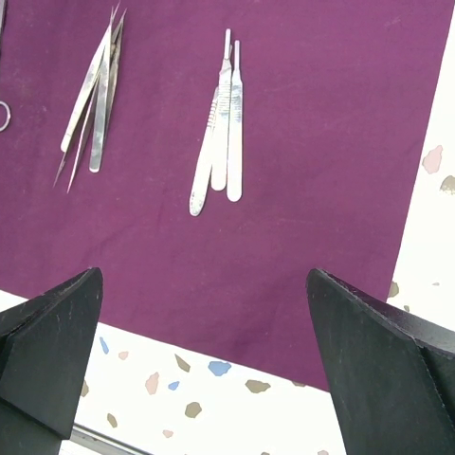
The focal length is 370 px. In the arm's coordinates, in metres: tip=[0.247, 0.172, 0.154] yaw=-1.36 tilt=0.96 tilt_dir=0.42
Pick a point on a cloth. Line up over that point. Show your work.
Cloth: at (339, 73)
Going straight down, the gripper lands at: (258, 267)
Gap right in the picture ≈ 0.062 m
Gap up in the picture ≈ 0.141 m
Picture right, in the arm's axes = (cos(yaw), sin(yaw)) = (cos(-1.36), sin(-1.36)) = (0.209, -0.978)
Picture up, in the arm's axes = (-sin(yaw), cos(yaw)) = (0.978, 0.209)
Move = gap right · picture right + gap up · picture up = 0.062 · (0.209, -0.978) + 0.141 · (0.978, 0.209) = (0.151, -0.031) m
Goal = tip + move = (0.247, 0.172) + (0.151, -0.031) = (0.398, 0.141) m
Length of the move = √(0.151² + (-0.031)²) = 0.154 m
Lined up before moving (within 0.02 m)? 0.154 ≥ 0.02, so no
